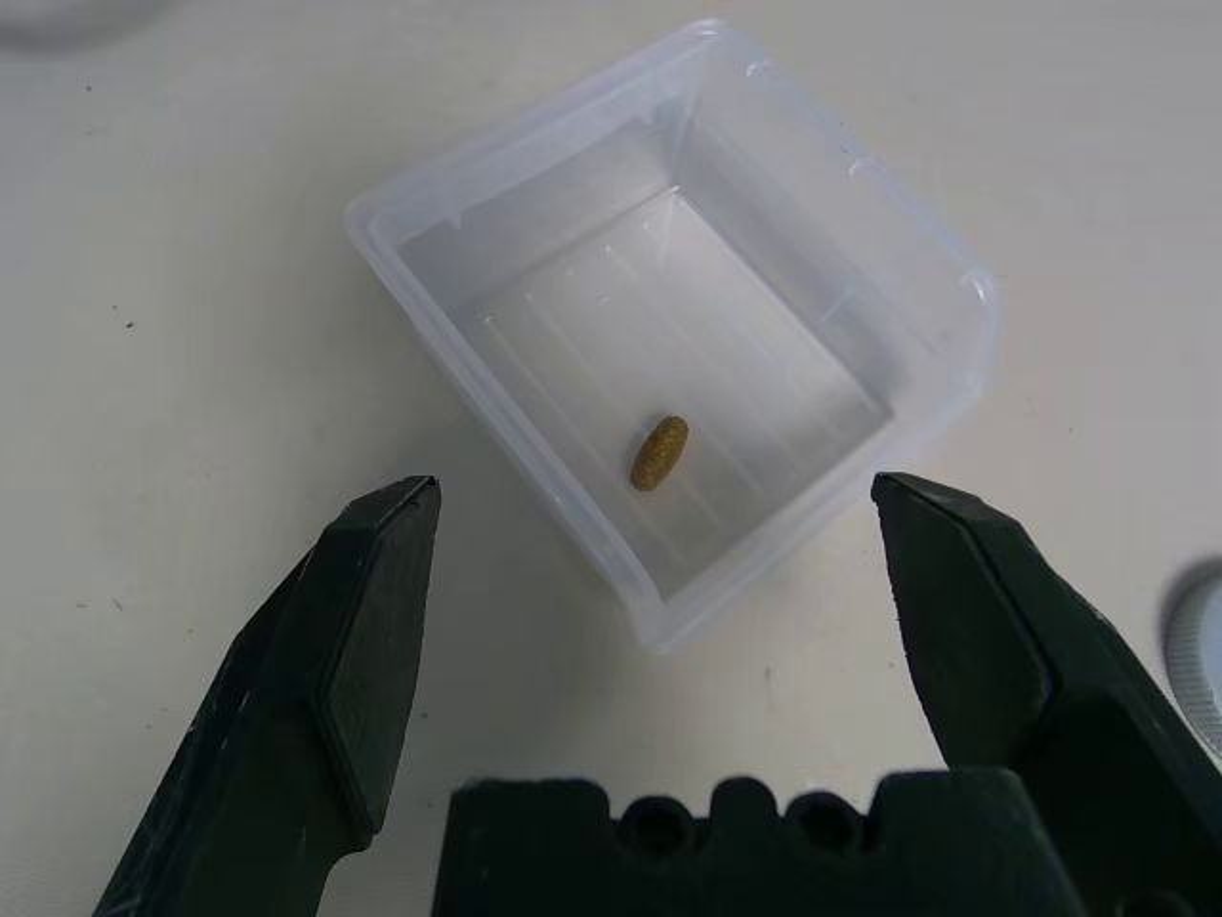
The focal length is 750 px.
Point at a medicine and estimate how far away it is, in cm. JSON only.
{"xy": [661, 451], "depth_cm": 18.2}
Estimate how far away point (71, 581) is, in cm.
17.0
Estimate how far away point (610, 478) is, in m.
0.189
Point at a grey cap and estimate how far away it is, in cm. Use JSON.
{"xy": [1200, 640], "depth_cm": 16.8}
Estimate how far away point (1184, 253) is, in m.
0.217
